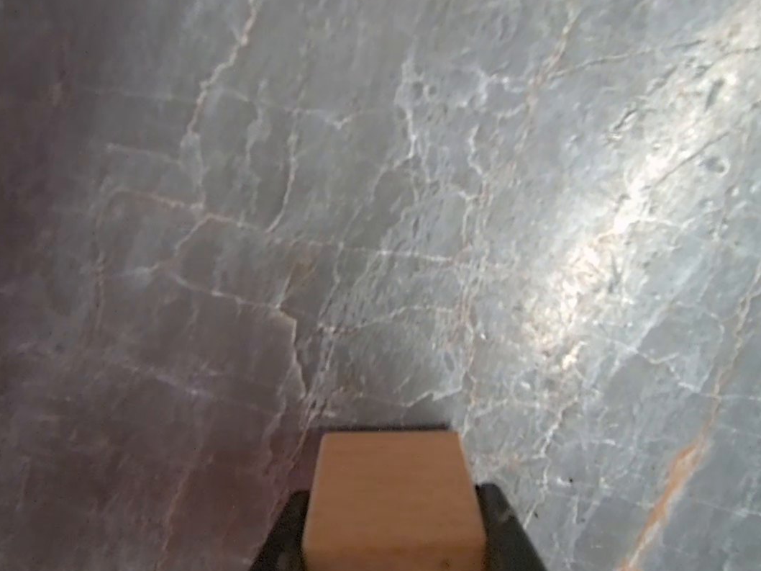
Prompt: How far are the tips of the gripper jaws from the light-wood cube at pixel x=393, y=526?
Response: 15 millimeters

